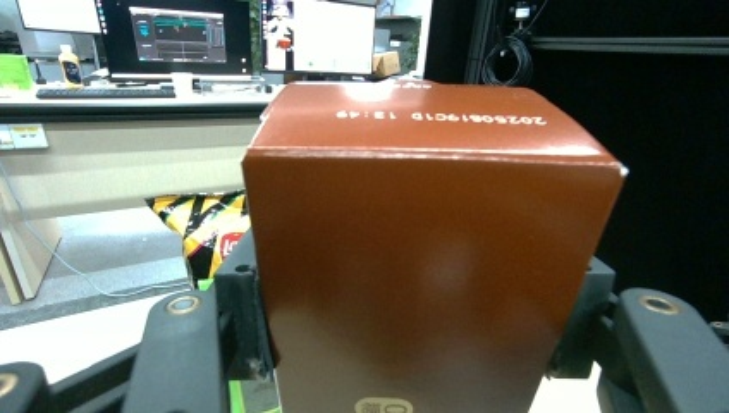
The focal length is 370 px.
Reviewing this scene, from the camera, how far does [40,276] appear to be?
152.9cm

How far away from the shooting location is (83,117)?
89.9 centimetres

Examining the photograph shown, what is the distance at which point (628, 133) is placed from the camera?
1.062 metres

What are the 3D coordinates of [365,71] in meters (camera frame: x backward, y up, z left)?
(-2.052, 0.748, -0.007)

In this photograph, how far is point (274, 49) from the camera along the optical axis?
1811 millimetres

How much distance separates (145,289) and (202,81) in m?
0.947

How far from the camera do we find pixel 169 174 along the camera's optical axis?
150.7 centimetres

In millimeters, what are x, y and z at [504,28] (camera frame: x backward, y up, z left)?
(-1286, 621, -488)

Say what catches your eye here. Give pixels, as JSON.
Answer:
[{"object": "brown carton", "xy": [430, 258]}]

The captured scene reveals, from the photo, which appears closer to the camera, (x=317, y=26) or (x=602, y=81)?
(x=602, y=81)

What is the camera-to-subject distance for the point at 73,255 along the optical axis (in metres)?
1.730

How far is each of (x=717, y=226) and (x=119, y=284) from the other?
204.6 centimetres

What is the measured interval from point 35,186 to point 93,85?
508mm

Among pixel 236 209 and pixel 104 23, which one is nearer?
pixel 236 209

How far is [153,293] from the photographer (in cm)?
153.5

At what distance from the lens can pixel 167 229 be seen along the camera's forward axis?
80.82 inches

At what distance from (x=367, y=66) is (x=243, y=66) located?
0.651 metres

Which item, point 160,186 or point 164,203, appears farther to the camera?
point 160,186
